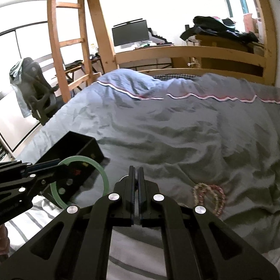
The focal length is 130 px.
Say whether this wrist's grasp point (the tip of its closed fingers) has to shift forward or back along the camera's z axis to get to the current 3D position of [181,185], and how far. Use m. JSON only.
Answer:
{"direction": "forward", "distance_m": 0.101}

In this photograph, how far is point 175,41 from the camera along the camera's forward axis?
1421 mm

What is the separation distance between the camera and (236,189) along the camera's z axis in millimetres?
185

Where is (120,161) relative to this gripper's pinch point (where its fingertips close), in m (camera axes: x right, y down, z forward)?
(-0.043, 0.012, 0.172)

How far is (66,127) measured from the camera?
40.3cm

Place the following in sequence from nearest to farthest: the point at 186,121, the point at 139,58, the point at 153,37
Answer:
1. the point at 186,121
2. the point at 139,58
3. the point at 153,37

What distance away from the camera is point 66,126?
40.5 cm

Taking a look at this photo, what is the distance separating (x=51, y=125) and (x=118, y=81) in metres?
0.33

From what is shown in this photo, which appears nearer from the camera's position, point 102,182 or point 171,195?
point 171,195

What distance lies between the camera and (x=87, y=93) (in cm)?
48.5

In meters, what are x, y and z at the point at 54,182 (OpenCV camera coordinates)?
(-0.097, 0.048, 0.123)

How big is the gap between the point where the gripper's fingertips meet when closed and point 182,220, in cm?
7.5

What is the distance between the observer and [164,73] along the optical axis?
28.00 inches

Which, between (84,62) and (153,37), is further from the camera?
(153,37)

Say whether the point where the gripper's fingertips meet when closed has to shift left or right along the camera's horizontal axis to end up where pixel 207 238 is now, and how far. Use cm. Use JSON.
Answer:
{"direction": "right", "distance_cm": 3.3}

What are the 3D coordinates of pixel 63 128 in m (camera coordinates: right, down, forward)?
(-0.261, -0.038, 0.398)

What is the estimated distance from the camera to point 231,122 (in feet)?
0.97

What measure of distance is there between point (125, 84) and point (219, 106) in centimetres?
37.9

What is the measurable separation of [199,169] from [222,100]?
292 mm

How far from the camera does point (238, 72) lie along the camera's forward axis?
557 millimetres

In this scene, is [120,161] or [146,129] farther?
[146,129]

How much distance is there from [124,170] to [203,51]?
73.4 centimetres

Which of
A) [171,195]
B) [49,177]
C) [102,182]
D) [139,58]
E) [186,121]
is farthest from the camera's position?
[139,58]

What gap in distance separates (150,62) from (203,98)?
1.63 m

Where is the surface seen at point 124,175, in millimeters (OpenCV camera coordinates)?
(-32, 74, 268)

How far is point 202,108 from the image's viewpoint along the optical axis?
1.194 feet

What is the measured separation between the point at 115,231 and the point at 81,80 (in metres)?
0.83
